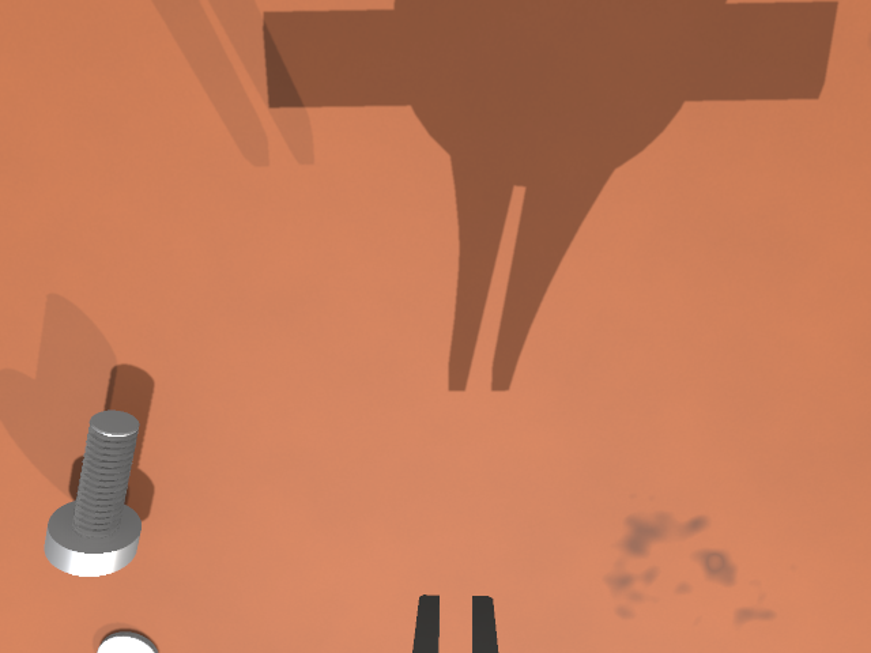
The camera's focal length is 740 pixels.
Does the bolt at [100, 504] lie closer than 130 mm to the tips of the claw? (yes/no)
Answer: yes
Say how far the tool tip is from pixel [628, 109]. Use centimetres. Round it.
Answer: 12
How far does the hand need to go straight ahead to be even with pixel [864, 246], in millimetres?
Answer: 52
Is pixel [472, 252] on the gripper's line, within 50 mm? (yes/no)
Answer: no
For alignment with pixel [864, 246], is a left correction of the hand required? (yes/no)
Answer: no
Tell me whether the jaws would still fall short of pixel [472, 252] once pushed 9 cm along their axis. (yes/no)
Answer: no
